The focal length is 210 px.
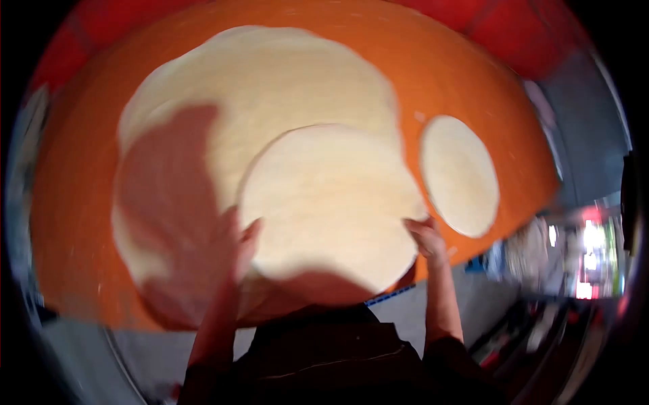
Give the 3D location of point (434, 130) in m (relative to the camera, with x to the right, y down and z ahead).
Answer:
(0.335, -0.217, 0.523)

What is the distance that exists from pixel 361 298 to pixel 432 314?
0.520 ft

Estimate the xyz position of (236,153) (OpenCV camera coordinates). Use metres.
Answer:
(-0.177, -0.106, 0.400)

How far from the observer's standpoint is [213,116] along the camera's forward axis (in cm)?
40.7

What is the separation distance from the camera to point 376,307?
126.6 centimetres

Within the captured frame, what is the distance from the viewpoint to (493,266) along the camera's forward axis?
1.202 m

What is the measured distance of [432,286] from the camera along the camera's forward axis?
1.181 feet

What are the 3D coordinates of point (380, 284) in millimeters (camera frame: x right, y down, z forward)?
(127, 171, 408)

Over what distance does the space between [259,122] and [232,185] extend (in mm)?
156

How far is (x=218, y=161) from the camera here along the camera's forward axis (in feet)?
1.273

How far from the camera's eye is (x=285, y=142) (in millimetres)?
426

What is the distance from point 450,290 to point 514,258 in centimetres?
136.8

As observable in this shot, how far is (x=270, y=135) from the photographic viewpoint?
1.383ft

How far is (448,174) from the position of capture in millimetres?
511

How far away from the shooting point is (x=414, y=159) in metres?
0.497
